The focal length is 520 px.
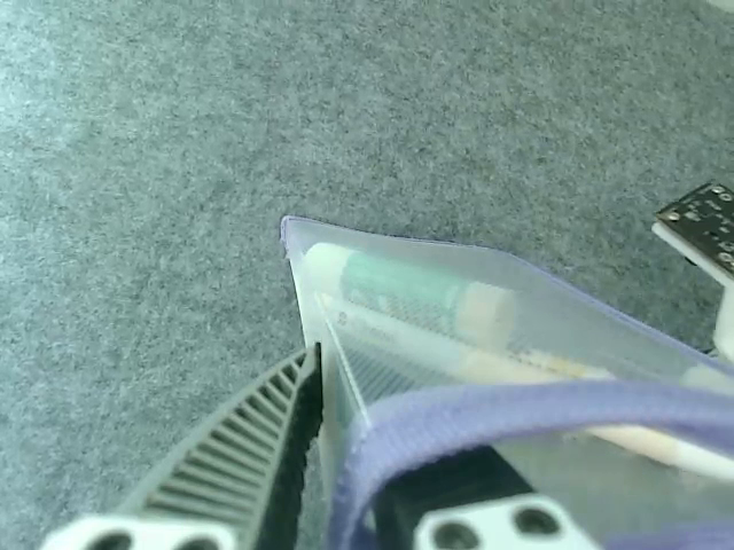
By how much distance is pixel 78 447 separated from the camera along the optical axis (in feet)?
0.769

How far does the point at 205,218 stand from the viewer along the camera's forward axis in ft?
0.895

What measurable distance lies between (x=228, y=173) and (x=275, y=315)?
0.269ft

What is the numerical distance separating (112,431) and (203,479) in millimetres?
179

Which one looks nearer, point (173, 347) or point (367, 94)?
point (173, 347)

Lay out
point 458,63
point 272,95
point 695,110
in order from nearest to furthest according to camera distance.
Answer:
point 272,95, point 458,63, point 695,110

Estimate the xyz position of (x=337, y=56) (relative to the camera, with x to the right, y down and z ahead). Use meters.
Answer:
(-0.017, -0.133, 0.315)

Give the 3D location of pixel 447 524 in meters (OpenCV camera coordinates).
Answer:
(0.012, 0.035, 0.073)

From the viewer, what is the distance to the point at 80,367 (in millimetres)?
243

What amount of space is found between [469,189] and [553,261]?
0.067 metres

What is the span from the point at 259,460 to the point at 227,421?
0.013 m

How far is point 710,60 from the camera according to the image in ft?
1.278

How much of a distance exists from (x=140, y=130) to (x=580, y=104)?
27.7cm

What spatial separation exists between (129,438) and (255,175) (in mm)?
146

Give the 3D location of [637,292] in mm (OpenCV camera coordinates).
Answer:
(169, 11, 324)

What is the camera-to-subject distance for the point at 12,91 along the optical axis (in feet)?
0.872

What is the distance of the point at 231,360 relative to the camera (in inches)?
10.18

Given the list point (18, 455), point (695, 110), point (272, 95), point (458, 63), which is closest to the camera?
point (18, 455)

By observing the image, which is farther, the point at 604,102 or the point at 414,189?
the point at 604,102

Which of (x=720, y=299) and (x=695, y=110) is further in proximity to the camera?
(x=695, y=110)

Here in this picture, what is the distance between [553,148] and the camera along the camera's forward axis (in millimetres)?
336

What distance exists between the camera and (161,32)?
0.959ft

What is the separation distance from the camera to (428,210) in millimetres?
304
